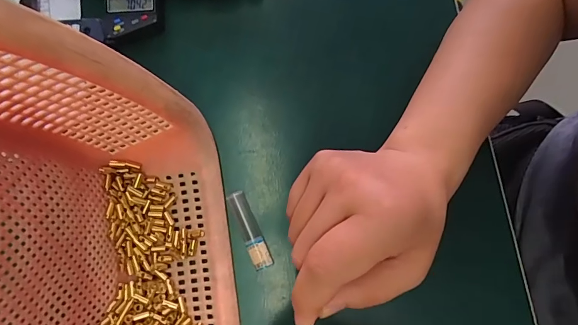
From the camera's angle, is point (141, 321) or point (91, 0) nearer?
point (141, 321)

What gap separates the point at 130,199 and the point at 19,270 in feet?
0.255

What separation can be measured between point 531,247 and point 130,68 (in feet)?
1.095

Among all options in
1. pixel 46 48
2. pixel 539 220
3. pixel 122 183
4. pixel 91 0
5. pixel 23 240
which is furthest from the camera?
pixel 539 220

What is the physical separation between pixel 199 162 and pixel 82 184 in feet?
0.239

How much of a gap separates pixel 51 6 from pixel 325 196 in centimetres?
27.2

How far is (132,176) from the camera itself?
25.5 cm

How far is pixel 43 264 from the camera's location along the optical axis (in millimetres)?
197

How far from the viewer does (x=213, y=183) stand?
0.257 meters

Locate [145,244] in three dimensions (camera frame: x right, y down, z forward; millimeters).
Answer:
(-98, 56, 254)

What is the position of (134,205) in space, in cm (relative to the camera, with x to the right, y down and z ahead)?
(-10.5, 2.9, 25.3)

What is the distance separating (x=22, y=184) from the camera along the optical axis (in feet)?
0.633

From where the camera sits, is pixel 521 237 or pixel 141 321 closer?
pixel 141 321

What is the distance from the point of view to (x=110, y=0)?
0.903ft

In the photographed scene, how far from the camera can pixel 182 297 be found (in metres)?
0.249

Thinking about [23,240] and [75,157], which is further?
[75,157]

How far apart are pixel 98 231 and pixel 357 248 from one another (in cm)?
16.8

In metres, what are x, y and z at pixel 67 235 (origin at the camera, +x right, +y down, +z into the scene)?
(-0.126, 0.041, 0.212)

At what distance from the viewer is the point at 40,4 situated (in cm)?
29.2

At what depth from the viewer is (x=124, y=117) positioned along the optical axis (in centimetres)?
21.9

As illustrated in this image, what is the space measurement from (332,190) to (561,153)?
0.874 ft

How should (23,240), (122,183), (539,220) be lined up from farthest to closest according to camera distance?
(539,220) > (122,183) > (23,240)

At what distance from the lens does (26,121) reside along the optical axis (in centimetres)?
19.4
